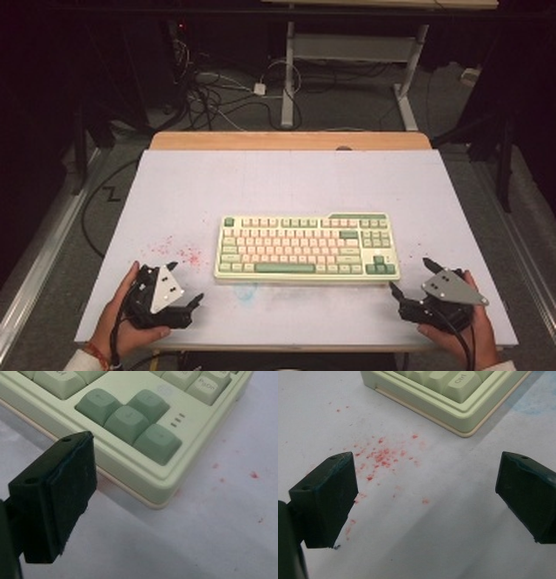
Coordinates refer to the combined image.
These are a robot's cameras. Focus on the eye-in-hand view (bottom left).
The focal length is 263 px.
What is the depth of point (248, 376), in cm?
20.1
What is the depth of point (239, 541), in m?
0.140
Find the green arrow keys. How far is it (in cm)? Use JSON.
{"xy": [129, 419], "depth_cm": 13.4}
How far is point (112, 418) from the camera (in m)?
0.134
